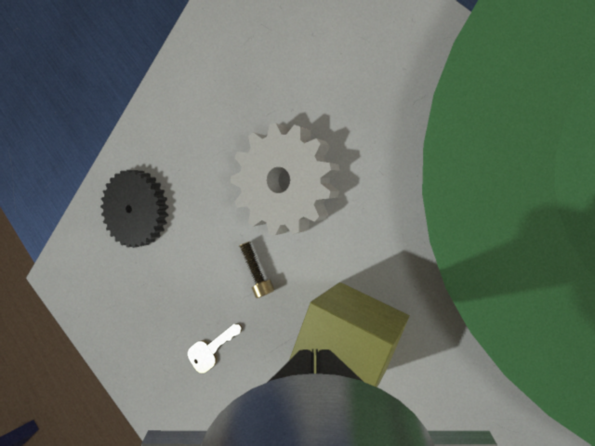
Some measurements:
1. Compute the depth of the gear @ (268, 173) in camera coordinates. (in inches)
9.0
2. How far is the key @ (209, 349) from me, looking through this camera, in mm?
270
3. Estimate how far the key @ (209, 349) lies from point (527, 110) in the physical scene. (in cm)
22.4
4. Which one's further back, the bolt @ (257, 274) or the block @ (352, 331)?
bolt
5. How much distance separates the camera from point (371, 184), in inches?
8.7
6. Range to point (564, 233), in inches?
7.2
